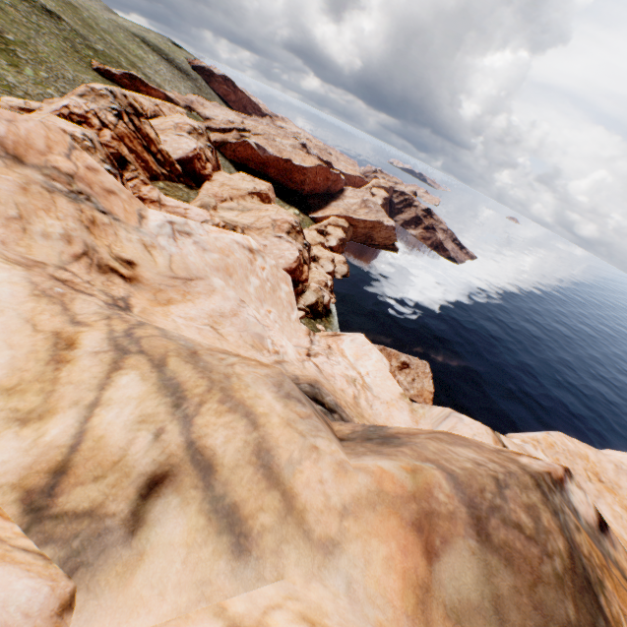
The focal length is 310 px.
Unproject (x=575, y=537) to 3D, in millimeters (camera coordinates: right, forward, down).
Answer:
(3806, 4580, 3257)

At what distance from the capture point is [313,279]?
163 ft

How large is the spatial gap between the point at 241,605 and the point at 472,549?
115 inches

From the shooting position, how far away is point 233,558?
10.4 feet

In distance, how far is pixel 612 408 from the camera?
66568 mm

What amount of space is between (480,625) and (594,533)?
3483 millimetres

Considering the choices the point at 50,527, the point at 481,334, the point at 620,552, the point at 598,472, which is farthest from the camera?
the point at 481,334

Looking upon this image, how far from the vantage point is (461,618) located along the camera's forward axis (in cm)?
324

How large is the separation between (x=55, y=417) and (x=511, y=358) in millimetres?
76460

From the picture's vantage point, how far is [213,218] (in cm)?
4230

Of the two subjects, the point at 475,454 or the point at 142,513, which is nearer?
the point at 142,513

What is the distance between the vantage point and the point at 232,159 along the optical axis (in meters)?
70.4

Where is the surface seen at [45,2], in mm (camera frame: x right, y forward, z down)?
(-49105, 57720, -57117)

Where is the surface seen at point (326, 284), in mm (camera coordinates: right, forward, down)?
(2033, 49829, -4567)

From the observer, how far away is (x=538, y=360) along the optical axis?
70.6 metres

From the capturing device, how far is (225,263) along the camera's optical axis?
1309 cm

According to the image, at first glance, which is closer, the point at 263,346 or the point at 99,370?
the point at 99,370

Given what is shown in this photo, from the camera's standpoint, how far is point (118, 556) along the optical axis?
2962 mm

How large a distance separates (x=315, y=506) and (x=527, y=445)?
13.5 m

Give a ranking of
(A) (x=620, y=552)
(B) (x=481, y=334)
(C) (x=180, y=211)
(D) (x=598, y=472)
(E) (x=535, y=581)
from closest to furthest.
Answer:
(E) (x=535, y=581) < (A) (x=620, y=552) < (D) (x=598, y=472) < (C) (x=180, y=211) < (B) (x=481, y=334)

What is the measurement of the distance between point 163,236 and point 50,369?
24.9 feet

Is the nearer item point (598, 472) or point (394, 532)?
point (394, 532)

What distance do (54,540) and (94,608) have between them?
74cm
